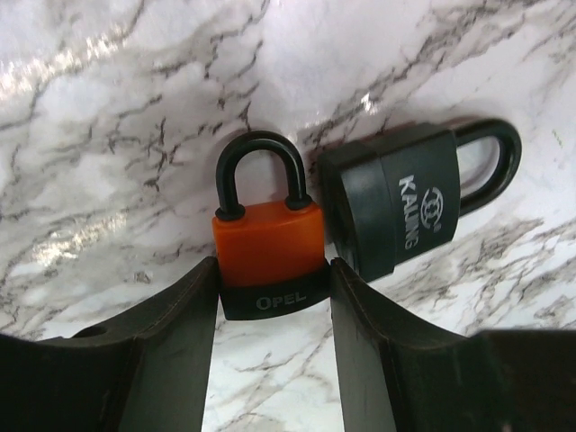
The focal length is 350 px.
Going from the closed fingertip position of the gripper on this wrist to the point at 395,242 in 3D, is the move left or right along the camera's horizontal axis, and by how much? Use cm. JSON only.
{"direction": "right", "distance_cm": 4.7}

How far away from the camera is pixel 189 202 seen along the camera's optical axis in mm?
137

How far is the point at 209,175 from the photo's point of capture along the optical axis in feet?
0.437

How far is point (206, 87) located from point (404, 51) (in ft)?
0.242

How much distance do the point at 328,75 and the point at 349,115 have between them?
0.058 feet

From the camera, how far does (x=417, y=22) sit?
12.6 cm

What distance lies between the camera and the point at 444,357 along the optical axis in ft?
0.142

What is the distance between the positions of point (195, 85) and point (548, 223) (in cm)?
19.9

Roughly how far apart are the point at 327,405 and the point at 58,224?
186 millimetres

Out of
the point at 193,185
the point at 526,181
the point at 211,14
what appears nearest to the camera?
the point at 211,14

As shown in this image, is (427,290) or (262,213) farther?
(427,290)

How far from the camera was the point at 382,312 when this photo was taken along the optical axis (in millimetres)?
87

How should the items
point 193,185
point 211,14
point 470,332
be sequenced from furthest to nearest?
point 470,332
point 193,185
point 211,14

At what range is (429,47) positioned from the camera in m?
0.132

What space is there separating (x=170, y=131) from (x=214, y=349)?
0.110 metres

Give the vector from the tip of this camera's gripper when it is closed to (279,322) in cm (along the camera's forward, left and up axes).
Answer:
(3.0, -0.1, -3.3)

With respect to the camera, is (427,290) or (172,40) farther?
(427,290)

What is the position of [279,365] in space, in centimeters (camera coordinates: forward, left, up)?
(19.4, 0.6, -8.0)

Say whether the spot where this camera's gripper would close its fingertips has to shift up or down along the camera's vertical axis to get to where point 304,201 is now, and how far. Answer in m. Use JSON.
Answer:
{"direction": "up", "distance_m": 0.026}

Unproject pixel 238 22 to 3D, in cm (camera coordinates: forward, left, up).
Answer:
(11.2, 1.7, 6.4)

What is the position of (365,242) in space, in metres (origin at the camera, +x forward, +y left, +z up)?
(0.130, -0.028, -0.008)

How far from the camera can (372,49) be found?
127 mm

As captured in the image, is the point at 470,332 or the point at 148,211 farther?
the point at 470,332

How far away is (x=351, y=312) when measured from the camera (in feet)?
0.296

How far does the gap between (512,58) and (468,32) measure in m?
0.026

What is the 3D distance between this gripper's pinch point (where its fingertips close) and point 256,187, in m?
0.034

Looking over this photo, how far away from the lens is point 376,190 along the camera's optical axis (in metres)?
0.123
